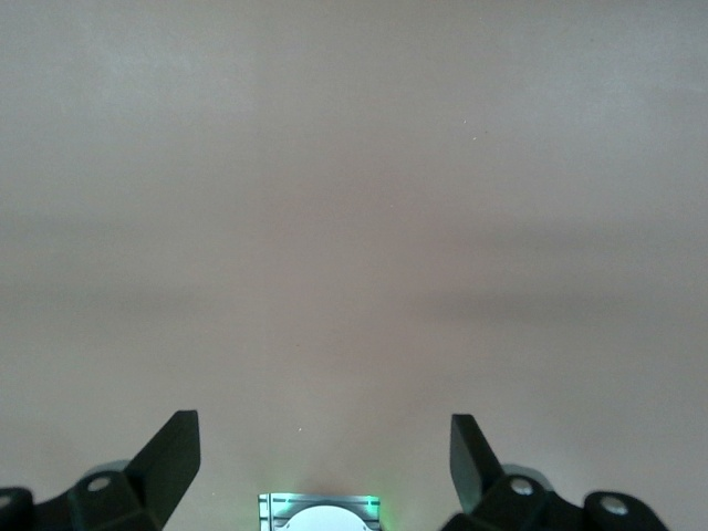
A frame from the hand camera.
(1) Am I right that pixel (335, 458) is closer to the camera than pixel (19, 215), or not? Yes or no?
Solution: no
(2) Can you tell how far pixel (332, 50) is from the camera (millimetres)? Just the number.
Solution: 487
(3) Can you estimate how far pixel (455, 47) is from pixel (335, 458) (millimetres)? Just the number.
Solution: 590
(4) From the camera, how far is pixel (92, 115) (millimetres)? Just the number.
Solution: 507
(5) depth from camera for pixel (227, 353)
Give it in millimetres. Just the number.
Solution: 602
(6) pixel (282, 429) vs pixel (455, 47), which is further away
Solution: pixel (282, 429)
